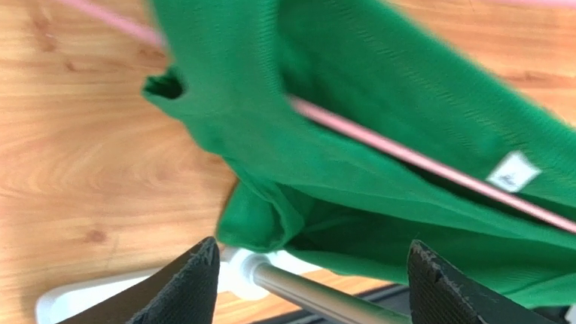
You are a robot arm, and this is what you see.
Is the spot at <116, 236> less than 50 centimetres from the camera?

Yes.

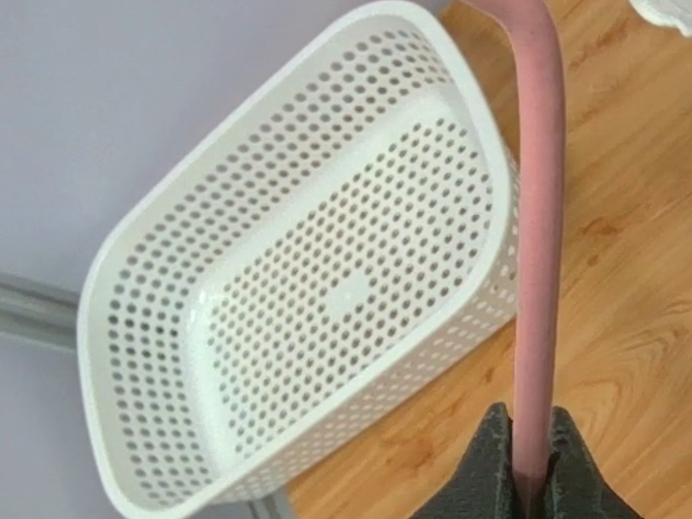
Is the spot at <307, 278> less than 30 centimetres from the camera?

No.

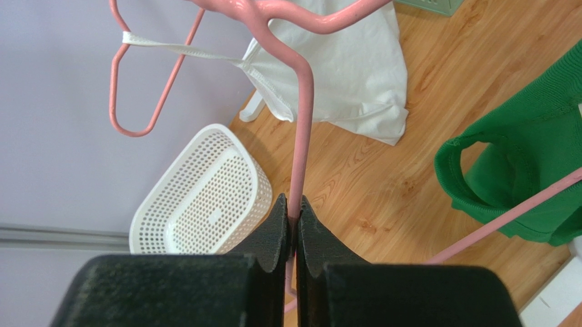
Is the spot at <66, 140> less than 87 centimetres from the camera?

Yes.

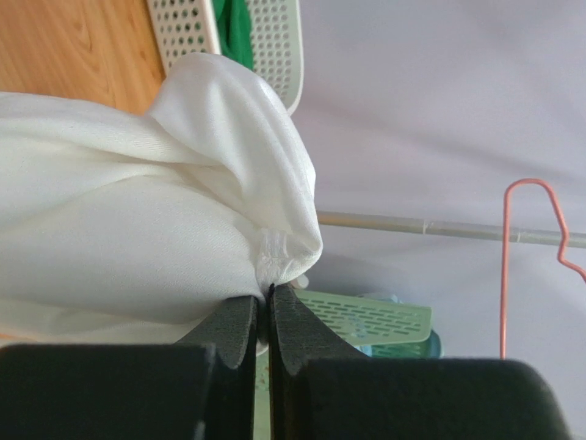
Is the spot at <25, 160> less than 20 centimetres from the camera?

Yes.

